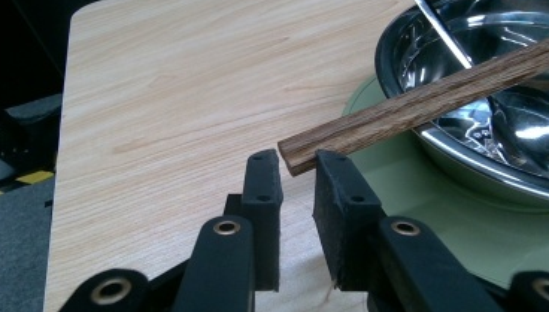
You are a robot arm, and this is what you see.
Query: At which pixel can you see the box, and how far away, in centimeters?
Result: no box in view
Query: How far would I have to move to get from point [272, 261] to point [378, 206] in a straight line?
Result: about 2.9 cm
